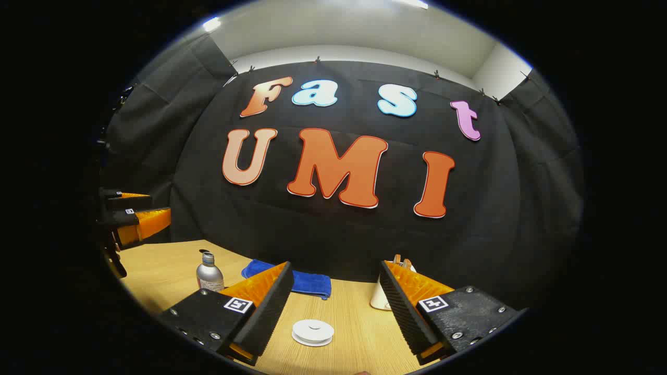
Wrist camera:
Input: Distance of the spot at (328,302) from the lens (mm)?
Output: 434mm
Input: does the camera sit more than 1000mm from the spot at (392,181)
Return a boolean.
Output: False
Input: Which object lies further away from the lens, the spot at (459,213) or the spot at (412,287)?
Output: The spot at (459,213)
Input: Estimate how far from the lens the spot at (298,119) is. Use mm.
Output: 668mm
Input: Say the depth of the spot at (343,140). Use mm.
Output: 639mm
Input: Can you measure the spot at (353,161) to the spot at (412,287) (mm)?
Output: 579mm
